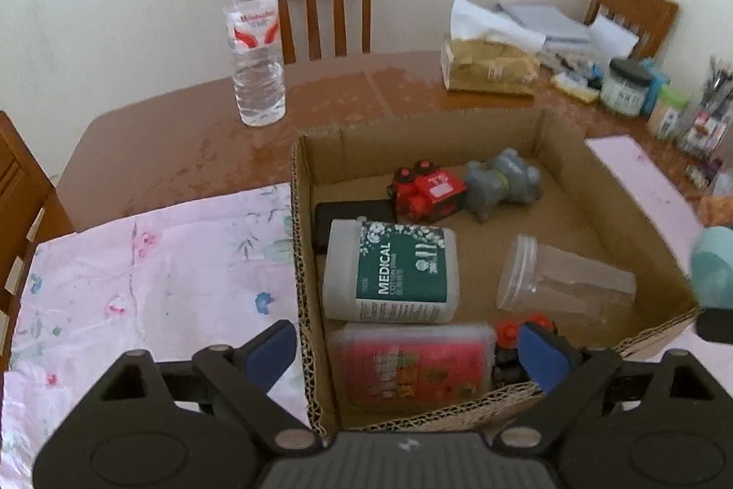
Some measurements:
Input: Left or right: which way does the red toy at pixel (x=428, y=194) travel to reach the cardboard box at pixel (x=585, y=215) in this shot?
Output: Right
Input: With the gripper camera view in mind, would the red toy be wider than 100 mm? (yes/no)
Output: No
